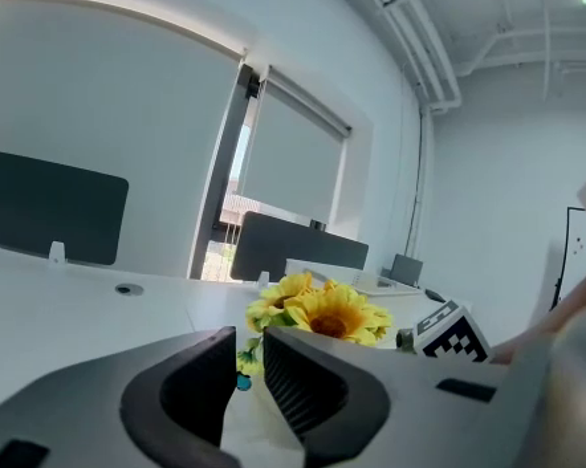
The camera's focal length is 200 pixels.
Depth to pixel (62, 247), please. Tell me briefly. The depth of pixel (62, 247) is 28.6 centimetres.
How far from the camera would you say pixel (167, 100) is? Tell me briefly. In camera coordinates, pixel (167, 100) has a depth of 53.7 centimetres.
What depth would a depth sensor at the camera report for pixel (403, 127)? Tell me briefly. In camera coordinates, pixel (403, 127) has a depth of 155.9 centimetres.
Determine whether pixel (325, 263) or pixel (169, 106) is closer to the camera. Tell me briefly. Depth-wise, of pixel (325, 263) and pixel (169, 106), the nearer is pixel (169, 106).
